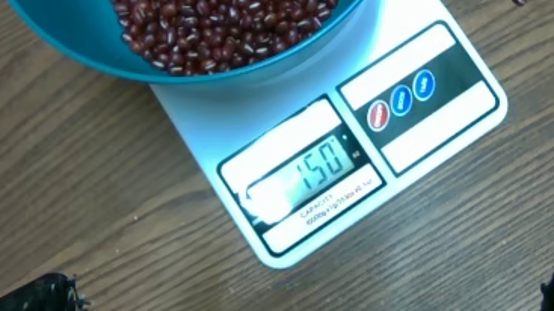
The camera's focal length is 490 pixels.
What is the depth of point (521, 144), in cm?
26.5
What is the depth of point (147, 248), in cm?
26.1
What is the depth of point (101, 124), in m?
0.276
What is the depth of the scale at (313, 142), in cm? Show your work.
Actual span ~ 15.3 cm
Opposite edges: (210, 184), (458, 24)
Span in pixels = sqrt((458 - 210)**2 + (184 - 24)**2) = 295 px
Distance = focal length * actual span / span in pixels = 490 * 15.3 / 295 = 25.4 cm
